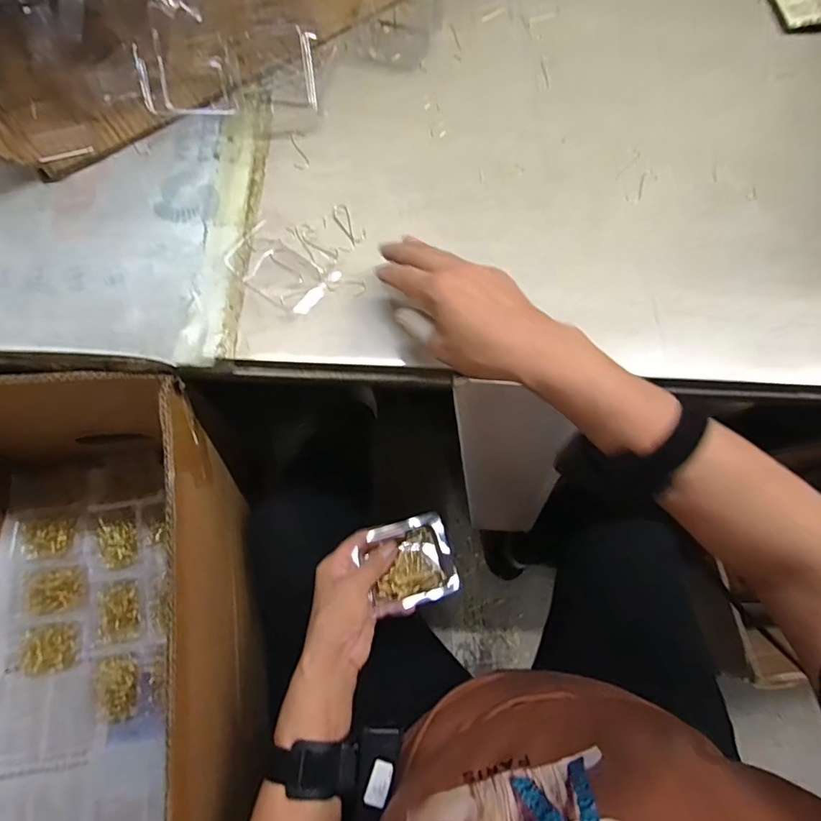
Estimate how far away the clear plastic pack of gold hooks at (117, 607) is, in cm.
59.3
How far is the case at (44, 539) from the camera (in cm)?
61.5
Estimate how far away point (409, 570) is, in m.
0.457
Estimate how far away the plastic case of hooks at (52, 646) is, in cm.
58.0
